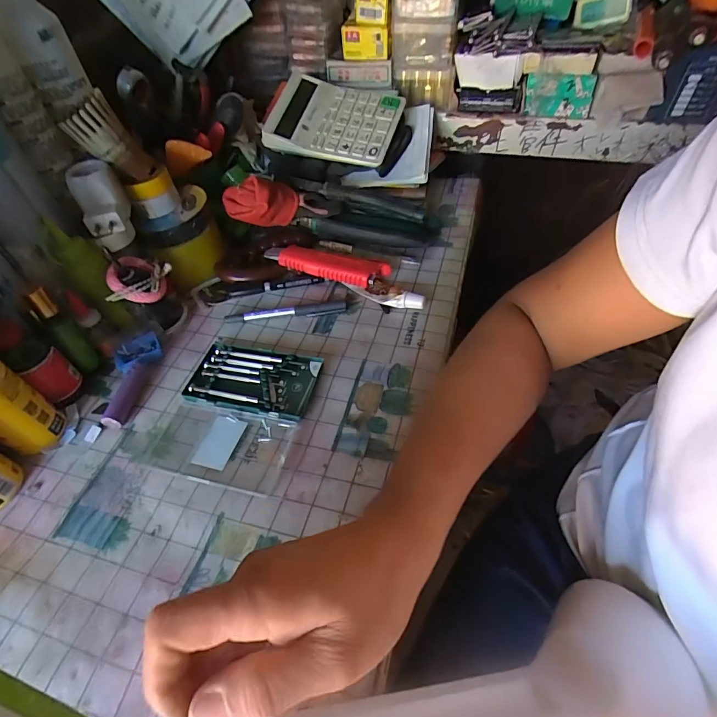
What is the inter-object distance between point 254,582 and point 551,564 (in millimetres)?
304

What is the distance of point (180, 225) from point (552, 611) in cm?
50.8

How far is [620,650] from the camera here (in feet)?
0.872

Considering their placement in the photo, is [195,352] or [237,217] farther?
[237,217]

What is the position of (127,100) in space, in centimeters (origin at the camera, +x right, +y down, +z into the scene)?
(-24.8, -27.7, 43.9)

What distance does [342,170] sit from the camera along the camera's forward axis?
55.8 cm

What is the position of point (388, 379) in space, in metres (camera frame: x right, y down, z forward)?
(0.029, 0.020, 0.390)

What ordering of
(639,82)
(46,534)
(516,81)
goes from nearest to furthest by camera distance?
(46,534), (639,82), (516,81)

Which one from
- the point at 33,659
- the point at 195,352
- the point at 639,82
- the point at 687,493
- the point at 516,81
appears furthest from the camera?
the point at 516,81

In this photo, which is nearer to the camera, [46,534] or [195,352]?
[46,534]

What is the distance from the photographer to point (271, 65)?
58.6cm

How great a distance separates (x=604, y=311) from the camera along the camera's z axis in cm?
27.4

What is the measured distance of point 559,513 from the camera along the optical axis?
387 millimetres

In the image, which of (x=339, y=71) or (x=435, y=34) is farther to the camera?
(x=339, y=71)

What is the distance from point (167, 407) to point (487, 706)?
1.110ft

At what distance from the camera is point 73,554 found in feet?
1.001

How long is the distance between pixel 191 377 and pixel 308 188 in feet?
0.934

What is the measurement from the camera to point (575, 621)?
29.2 cm

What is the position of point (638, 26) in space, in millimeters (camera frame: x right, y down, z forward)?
(364, -433, 533)

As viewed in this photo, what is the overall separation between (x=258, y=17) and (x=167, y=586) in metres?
0.639

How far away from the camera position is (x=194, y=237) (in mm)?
461

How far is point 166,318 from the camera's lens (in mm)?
459

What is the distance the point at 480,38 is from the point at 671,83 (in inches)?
9.20
